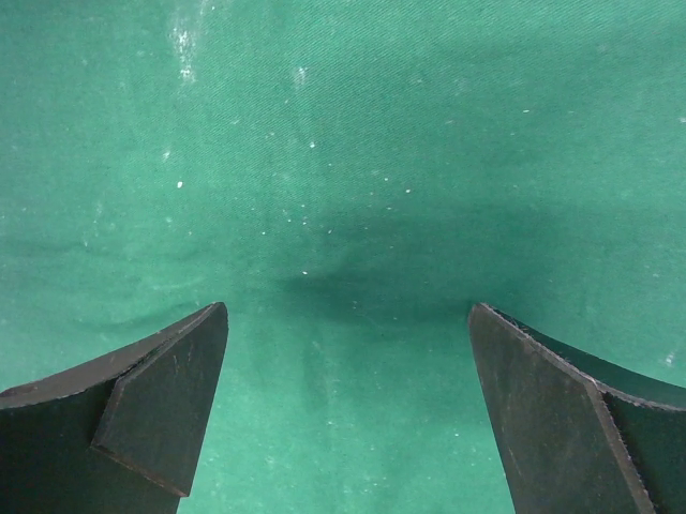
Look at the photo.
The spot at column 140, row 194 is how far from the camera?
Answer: 6.8 inches
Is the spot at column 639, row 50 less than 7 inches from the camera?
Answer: yes
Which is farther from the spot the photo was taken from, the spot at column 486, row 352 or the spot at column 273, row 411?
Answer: the spot at column 273, row 411
